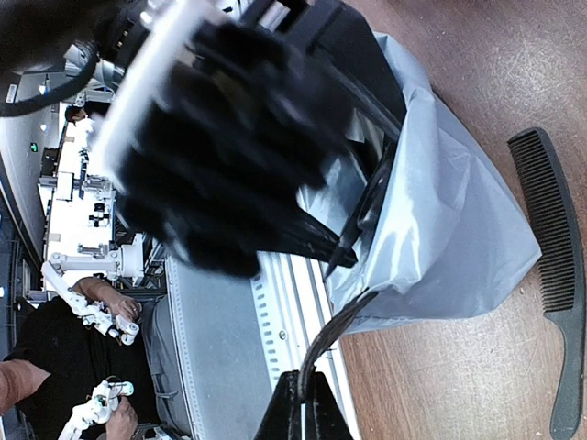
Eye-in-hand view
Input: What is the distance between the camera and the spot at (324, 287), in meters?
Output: 0.281 m
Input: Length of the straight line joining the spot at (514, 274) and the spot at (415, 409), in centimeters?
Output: 13.5 cm
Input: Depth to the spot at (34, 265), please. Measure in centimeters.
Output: 319.8 cm
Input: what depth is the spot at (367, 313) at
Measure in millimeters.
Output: 103 mm
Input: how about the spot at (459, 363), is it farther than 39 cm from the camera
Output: No
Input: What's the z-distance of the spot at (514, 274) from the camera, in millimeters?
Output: 121 mm
